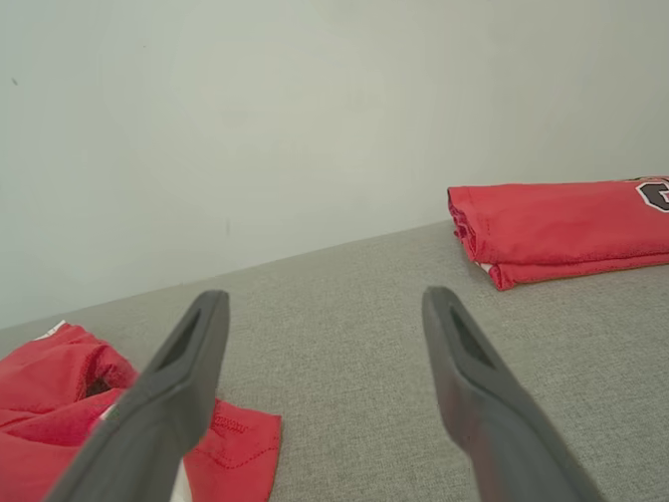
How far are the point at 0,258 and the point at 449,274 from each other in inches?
24.58

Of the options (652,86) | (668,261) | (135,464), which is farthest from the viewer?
(652,86)

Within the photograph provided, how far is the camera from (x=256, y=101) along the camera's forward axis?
630 mm

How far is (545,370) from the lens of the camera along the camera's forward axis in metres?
0.27

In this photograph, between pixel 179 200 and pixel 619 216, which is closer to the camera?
pixel 619 216

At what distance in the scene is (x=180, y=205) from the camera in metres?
0.67

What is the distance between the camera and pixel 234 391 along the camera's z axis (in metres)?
0.31

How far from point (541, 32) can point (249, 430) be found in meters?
0.60

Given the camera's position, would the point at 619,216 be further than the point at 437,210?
No

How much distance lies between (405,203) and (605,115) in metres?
0.29

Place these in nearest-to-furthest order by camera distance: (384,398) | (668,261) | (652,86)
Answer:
(384,398), (668,261), (652,86)

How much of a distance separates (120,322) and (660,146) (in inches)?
28.33

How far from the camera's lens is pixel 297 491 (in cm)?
22.9

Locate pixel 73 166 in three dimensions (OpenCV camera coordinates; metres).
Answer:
(-0.338, -0.108, 0.644)

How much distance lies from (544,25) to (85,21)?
55.3cm

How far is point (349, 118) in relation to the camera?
2.105 ft

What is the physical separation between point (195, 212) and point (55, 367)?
384 millimetres

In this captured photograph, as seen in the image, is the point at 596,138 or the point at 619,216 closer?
the point at 619,216

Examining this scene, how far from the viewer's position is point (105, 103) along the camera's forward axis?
2.039 feet

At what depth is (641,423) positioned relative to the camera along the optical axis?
22.6 cm

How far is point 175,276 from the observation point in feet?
2.29

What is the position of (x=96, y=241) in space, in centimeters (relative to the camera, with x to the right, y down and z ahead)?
(-32.8, -1.3, 67.7)

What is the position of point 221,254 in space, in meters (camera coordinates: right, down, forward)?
(-0.159, 0.005, 0.693)
